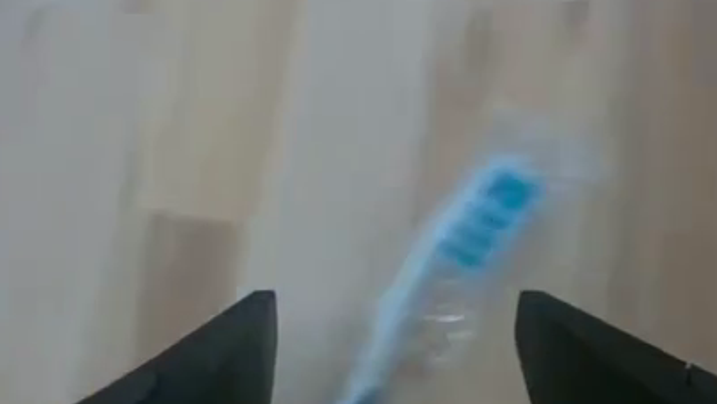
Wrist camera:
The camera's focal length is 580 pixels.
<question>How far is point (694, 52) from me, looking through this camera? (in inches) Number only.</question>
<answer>6.2</answer>
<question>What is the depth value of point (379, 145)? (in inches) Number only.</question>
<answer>6.5</answer>
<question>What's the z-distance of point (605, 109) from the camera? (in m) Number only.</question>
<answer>0.158</answer>
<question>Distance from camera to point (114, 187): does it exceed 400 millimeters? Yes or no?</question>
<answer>No.</answer>
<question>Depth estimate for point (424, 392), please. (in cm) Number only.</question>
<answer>14.8</answer>
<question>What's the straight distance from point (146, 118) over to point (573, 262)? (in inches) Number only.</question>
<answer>5.1</answer>
